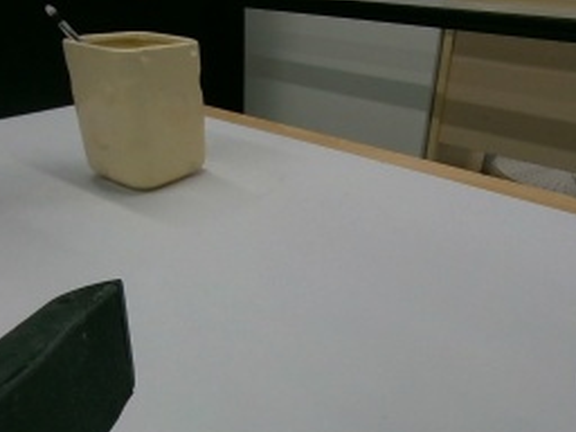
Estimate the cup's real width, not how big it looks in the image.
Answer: 9.4 centimetres or so.
